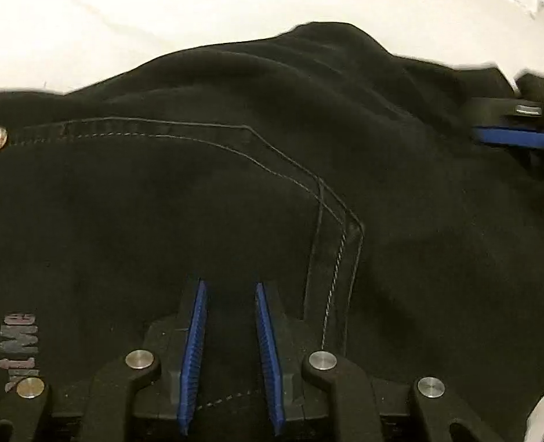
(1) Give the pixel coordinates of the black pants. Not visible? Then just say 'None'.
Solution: (136, 199)
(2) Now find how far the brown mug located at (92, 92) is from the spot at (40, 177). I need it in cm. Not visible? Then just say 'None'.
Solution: None
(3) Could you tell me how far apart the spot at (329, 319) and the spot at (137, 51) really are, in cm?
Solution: About 19.5cm apart.
